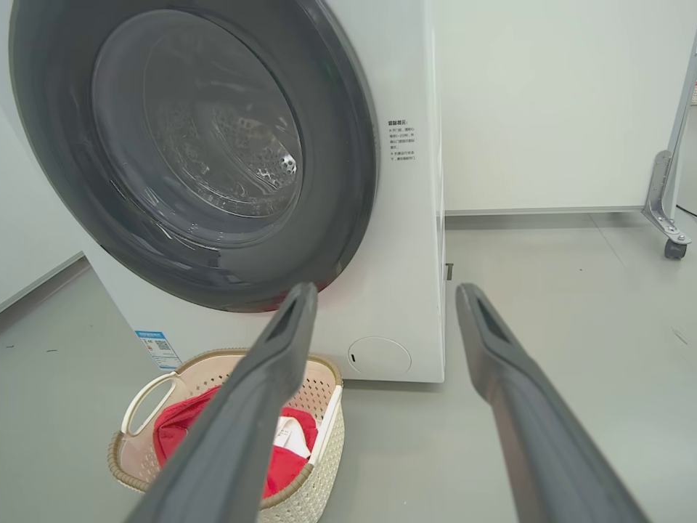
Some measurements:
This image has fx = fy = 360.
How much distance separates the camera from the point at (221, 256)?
Maybe 0.530m.

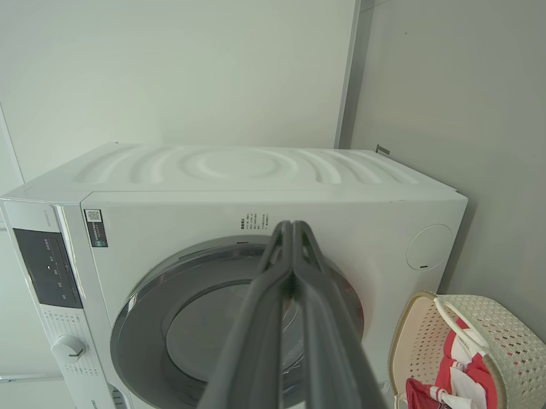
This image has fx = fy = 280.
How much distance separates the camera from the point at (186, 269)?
Maybe 0.371m.

